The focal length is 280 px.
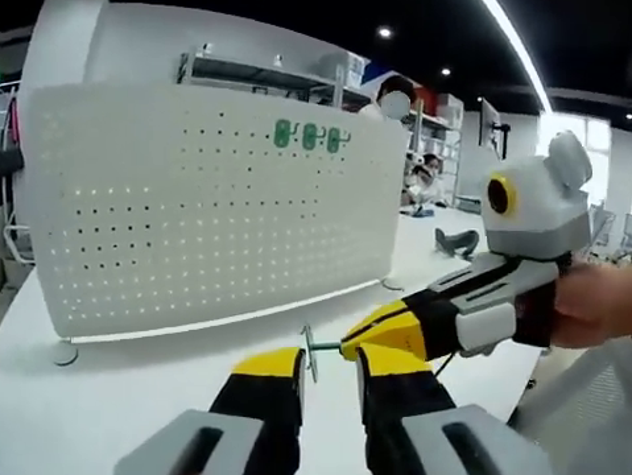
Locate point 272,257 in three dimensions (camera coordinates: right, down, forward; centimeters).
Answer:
(-7.4, 3.5, 47.4)

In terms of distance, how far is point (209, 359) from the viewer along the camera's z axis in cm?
35.8

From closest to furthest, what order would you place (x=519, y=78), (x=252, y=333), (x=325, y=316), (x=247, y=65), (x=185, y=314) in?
1. (x=185, y=314)
2. (x=252, y=333)
3. (x=325, y=316)
4. (x=247, y=65)
5. (x=519, y=78)

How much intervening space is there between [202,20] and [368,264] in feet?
9.716

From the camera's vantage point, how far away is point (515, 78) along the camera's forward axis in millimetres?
3312

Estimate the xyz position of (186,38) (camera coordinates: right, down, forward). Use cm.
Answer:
(-131.4, -192.8, 202.7)

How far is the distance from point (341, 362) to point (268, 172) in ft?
1.018

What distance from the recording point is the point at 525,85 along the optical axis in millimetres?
3356

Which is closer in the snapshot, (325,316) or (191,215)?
(191,215)

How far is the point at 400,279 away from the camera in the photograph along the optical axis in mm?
694

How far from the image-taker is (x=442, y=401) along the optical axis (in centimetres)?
6.5

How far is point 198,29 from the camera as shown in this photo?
2.058 metres

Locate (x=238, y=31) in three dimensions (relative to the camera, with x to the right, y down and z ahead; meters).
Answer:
(-0.863, -2.183, 2.303)

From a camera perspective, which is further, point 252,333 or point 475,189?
point 475,189

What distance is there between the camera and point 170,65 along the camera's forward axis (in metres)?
2.039

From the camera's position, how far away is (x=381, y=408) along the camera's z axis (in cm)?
7.0

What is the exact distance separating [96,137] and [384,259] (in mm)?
628

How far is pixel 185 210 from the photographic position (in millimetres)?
364

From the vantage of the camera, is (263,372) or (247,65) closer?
(263,372)

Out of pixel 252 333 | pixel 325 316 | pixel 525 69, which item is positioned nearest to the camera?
pixel 252 333

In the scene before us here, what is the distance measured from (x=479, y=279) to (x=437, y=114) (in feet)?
16.956

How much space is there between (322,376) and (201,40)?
3026 mm

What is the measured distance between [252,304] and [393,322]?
0.374 m
